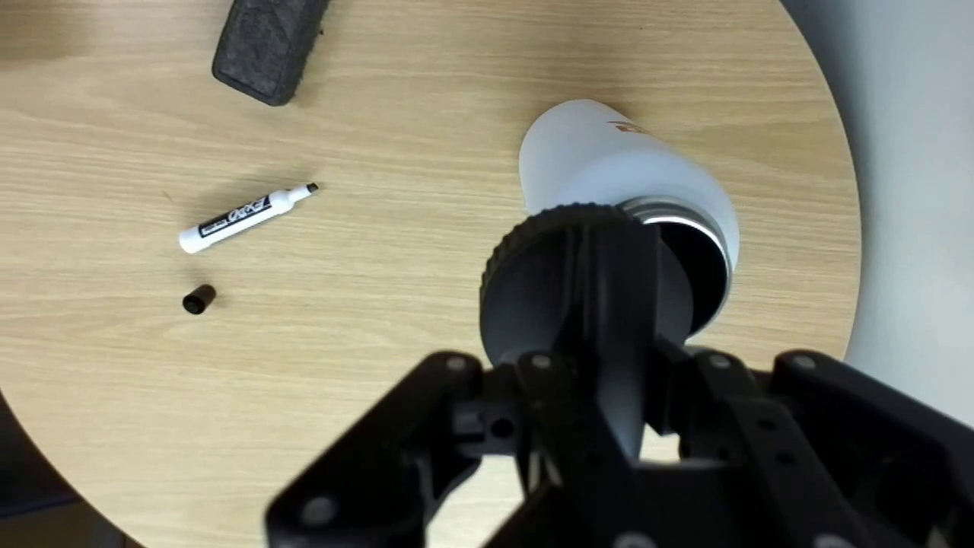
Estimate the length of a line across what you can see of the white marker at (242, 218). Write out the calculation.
True size ≈ 12.0 cm
Opposite edges: (180, 246), (317, 185)
Apparent size = √((317 − 180)² + (246 − 185)²) = 150 px
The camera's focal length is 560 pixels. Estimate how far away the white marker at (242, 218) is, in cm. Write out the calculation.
Depth = focal length × true size / apparent size = 560 × 12.0 / 150 = 44.8 cm
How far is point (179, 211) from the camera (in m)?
0.446
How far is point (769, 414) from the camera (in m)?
0.100
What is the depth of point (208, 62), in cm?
40.3
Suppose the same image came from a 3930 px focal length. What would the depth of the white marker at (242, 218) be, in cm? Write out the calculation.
Depth = focal length × true size / apparent size = 3930 × 12.0 / 150 = 314.4 cm
